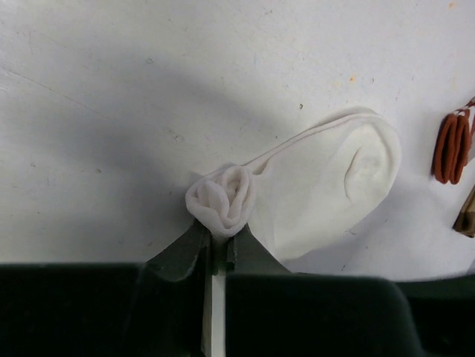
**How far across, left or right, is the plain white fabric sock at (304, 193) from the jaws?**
2.0 in to the right

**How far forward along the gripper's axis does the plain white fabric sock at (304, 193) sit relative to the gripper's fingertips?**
approximately 1.3 in

